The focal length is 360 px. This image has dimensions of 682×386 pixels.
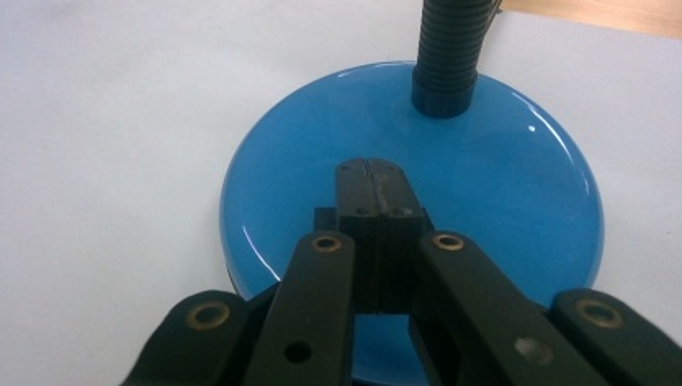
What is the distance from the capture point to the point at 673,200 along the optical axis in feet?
0.462

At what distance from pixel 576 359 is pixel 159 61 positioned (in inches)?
9.98

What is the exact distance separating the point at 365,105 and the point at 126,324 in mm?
123

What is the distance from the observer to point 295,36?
22.6 centimetres

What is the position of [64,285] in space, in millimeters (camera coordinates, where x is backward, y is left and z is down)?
(-139, 109, 37)

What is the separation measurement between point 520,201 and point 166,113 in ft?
0.588

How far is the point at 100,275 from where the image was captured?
141 millimetres

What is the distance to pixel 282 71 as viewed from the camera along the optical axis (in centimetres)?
20.7

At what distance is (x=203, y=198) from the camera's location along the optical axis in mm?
158

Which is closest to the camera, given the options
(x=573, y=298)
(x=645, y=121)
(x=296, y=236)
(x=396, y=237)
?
(x=573, y=298)

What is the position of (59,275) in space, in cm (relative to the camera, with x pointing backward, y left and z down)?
(-14.2, 11.4, 3.3)

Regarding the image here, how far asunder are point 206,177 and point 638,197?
0.184 m

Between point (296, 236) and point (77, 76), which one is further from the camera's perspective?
point (77, 76)

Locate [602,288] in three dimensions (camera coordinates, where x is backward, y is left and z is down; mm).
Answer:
(-124, -92, 34)

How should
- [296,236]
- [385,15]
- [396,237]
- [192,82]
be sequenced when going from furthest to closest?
1. [385,15]
2. [192,82]
3. [296,236]
4. [396,237]

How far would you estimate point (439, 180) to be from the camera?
125mm

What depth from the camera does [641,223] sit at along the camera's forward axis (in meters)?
0.136

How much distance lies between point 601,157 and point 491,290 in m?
0.134

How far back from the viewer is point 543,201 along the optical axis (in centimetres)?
11.8

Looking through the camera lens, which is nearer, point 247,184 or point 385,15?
point 247,184

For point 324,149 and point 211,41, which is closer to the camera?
point 324,149

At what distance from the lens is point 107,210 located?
0.159 metres

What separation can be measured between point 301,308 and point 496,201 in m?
0.087
